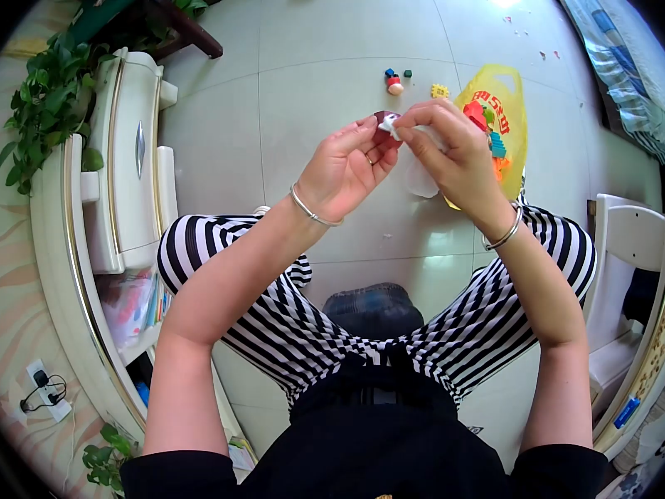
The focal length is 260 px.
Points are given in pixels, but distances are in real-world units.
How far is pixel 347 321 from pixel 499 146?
0.573 m

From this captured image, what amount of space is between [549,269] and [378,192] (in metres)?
0.500

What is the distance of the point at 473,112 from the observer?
448 millimetres

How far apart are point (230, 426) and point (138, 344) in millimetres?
596

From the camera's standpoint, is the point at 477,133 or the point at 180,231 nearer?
the point at 477,133

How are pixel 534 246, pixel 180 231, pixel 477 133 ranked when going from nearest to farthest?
pixel 477 133 → pixel 534 246 → pixel 180 231

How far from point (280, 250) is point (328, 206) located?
0.212ft

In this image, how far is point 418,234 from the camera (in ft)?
2.329

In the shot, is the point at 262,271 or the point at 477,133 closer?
the point at 477,133

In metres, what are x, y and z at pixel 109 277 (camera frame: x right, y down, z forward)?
(-0.659, 0.078, 0.537)

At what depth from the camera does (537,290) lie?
0.202 m

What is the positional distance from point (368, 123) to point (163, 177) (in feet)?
2.107

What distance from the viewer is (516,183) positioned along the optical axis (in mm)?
364

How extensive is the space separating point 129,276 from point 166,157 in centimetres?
35.3

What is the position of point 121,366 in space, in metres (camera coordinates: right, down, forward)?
(-0.469, 0.254, 0.374)

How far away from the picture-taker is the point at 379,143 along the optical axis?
0.265 meters

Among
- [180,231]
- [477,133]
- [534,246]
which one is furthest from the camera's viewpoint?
[180,231]

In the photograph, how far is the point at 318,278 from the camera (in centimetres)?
71.1

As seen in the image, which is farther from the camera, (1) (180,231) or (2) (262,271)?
(1) (180,231)

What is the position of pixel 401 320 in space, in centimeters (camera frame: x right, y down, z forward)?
(14.7, 15.0, 51.4)

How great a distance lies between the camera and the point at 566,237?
24.6 cm

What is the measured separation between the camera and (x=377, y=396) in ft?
1.012

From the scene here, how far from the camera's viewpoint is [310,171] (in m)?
0.237
